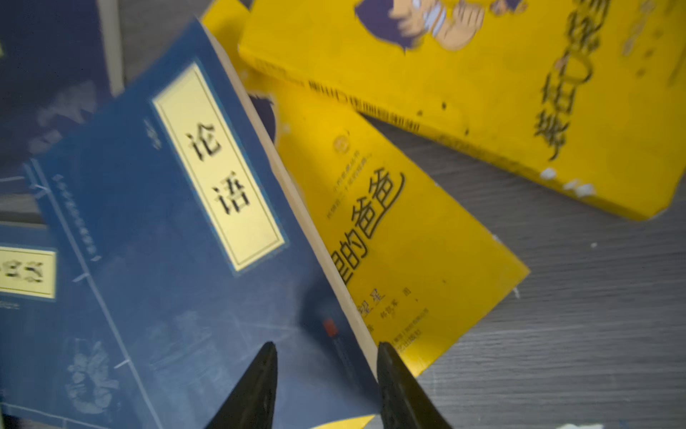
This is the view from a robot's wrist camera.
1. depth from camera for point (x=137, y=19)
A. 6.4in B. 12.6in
A.
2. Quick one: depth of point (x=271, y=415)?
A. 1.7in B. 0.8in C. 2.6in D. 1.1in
C.
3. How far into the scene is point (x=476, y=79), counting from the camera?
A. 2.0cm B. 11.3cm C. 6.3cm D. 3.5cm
B.
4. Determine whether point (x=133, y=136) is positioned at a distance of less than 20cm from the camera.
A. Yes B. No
A.
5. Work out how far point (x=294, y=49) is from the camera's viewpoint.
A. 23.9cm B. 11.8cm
B.
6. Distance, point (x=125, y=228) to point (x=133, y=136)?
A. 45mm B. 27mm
A.
